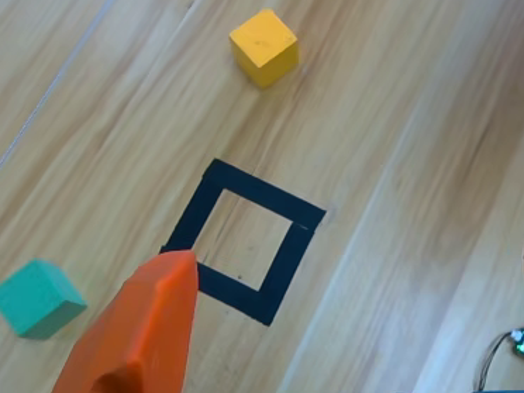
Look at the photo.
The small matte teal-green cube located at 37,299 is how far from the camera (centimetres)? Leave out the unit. 38.3
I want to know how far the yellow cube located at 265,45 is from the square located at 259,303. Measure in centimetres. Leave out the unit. 20.2
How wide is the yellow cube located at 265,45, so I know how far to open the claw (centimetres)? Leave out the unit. 4.9
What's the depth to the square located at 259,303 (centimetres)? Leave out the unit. 42.8
